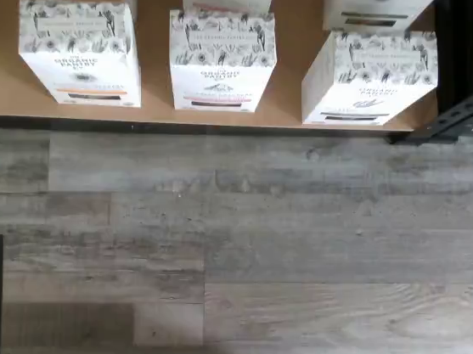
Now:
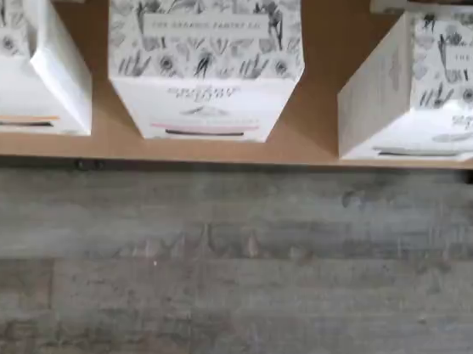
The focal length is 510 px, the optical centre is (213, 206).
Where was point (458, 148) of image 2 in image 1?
[373, 113]
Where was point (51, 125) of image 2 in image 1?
[119, 98]
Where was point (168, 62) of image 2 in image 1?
[202, 57]
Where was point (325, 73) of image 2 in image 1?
[293, 67]
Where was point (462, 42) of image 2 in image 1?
[361, 47]
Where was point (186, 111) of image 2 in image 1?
[208, 87]
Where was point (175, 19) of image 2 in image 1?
[206, 33]
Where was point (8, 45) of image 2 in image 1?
[116, 46]
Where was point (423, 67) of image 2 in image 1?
[340, 61]
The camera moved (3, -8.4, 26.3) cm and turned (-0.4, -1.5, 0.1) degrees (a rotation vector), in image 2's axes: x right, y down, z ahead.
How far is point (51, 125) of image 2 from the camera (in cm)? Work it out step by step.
Same point in image 1: (119, 98)
Lens distortion: small
Corrected for the turn = (119, 98) rotated by (0.4, 1.5, -0.1) degrees = (132, 95)
Parallax in x = 132 - 51 = 81 px
Pixels from centre = 132 - 213 = -81 px
Depth = (focal length × move right - pixels from centre × move ahead) / parallax = (510 × 3 - (-81) × 26.3) / 81 = (1530 - (-2130.3)) / 81 = 3660.3 / 81 = 45.2 cm
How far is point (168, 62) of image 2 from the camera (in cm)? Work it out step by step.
Same point in image 1: (202, 57)
Lens distortion: small
Corrected for the turn = (202, 57) rotated by (0.4, 1.5, -0.1) degrees = (215, 53)
Parallax in x = 215 - 168 = 47 px
Pixels from centre = 215 - 213 = 2 px
Depth = (focal length × move right - pixels from centre × move ahead) / parallax = (510 × 3 - 2 × 26.3) / 47 = (1530 - 52.6) / 47 = 1477.4 / 47 = 31.4 cm
